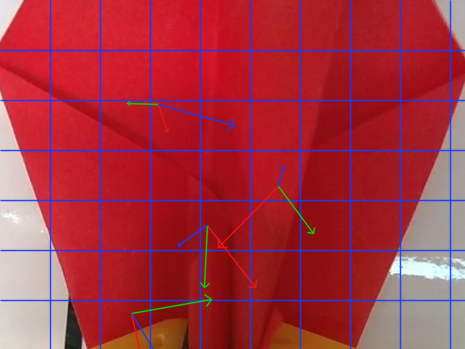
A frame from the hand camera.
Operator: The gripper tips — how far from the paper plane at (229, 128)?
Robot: 45 millimetres
